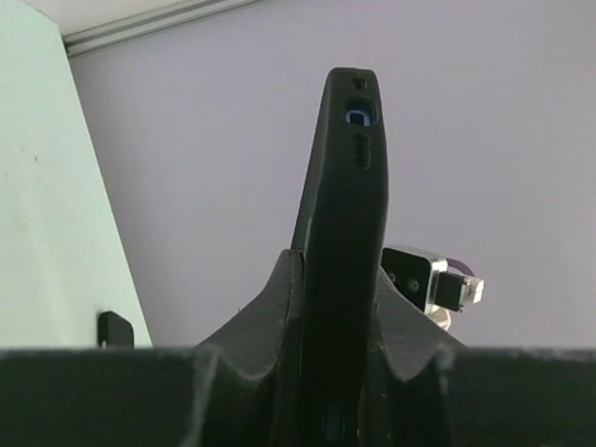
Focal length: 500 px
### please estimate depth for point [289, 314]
Maybe 9.5 cm.

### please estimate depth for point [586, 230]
Maybe 85.8 cm.

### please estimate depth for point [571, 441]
Maybe 3.0 cm.

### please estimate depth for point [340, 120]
Maybe 10.2 cm.

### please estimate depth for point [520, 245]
Maybe 86.4 cm.

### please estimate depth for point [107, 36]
Maybe 86.1 cm.

